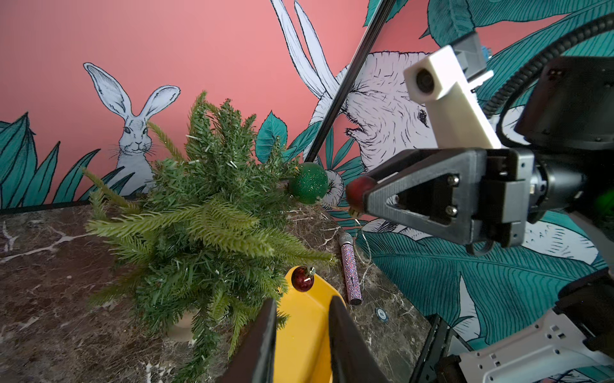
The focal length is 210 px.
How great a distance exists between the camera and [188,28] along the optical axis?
470 mm

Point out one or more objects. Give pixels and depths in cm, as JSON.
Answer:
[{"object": "glittery silver-purple cylinder", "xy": [350, 275], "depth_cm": 64.6}, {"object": "glittery green ball", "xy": [307, 182], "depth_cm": 29.3}]

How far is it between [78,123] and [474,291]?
3.567 feet

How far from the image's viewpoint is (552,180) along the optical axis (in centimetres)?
16.3

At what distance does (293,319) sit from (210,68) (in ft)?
1.992

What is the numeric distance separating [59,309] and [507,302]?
1.005 m

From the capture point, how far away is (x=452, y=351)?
62.5 centimetres

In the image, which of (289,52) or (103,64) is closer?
(103,64)

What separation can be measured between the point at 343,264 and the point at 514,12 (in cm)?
77.2

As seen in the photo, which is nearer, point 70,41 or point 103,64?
point 70,41

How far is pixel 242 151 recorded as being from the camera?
9.55 inches

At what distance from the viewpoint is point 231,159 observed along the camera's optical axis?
0.762 feet

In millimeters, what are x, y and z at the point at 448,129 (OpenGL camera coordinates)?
(121, 44, -177)

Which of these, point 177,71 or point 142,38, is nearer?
point 142,38

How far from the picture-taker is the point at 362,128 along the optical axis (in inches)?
33.38

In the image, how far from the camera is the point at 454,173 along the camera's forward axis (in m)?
0.142

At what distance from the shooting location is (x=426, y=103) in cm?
18.2

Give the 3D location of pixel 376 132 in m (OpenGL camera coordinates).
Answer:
(0.282, 0.187, -0.812)
